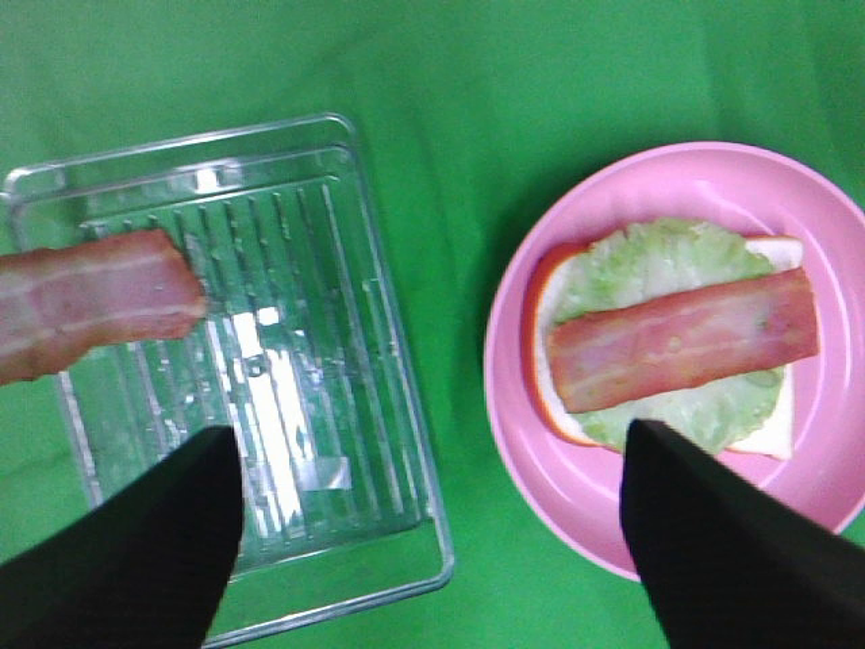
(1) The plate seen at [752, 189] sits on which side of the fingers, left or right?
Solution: right
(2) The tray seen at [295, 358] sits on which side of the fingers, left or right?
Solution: left
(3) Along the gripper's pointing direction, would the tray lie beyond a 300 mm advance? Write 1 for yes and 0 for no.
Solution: 0
